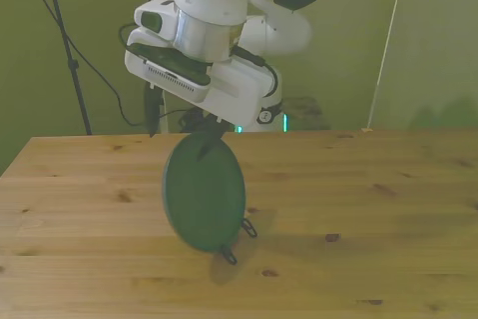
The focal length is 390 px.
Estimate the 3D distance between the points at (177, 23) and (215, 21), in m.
0.05
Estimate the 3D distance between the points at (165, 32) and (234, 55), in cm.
8.8
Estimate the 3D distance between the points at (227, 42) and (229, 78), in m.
0.04
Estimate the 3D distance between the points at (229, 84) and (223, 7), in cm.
9.7
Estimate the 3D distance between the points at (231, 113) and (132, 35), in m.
0.16
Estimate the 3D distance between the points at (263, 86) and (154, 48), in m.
0.15
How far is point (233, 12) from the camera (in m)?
0.43
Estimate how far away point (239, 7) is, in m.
0.43
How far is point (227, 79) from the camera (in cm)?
48.4
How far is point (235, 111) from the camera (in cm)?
50.3
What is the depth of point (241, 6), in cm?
43.7
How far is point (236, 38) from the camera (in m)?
0.46
